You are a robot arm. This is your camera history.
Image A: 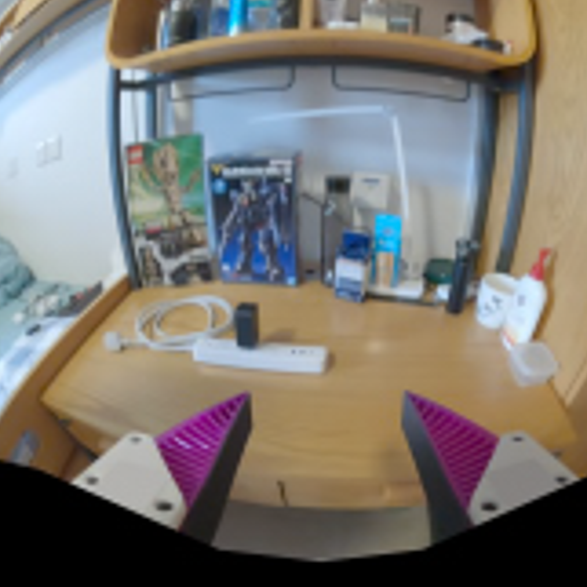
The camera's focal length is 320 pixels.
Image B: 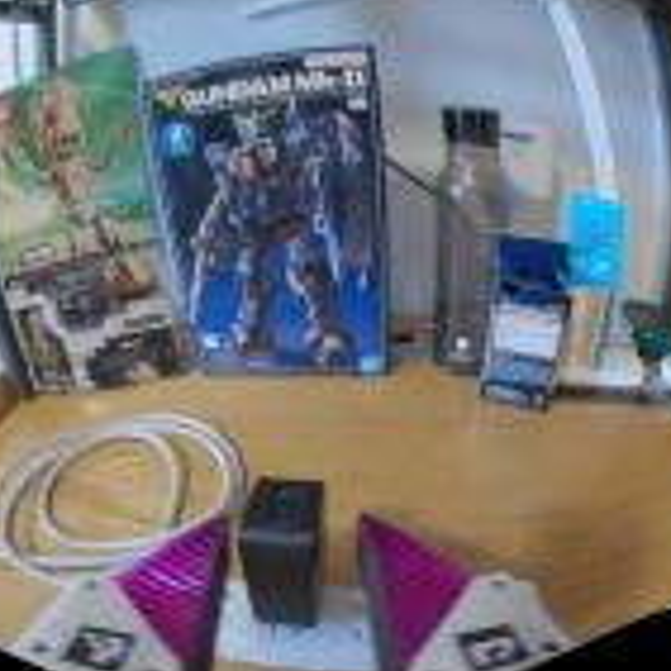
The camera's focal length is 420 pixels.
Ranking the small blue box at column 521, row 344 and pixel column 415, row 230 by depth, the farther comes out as pixel column 415, row 230.
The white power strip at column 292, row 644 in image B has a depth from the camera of 15 cm.
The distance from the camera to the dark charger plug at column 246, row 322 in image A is 49 cm.
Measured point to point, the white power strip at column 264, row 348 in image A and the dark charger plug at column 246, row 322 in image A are 6 cm apart.
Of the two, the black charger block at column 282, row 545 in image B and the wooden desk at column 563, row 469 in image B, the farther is the wooden desk.
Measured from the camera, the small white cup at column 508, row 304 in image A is 51 cm away.
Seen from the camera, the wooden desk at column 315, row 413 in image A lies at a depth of 43 cm.
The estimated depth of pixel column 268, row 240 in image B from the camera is 35 cm.
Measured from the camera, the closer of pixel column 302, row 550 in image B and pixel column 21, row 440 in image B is pixel column 302, row 550 in image B.
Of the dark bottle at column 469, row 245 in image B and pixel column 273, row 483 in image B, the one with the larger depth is the dark bottle at column 469, row 245 in image B.
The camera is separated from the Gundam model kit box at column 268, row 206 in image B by 33 cm.
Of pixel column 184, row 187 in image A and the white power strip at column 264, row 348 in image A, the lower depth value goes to the white power strip at column 264, row 348 in image A.
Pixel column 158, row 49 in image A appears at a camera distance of 45 cm.
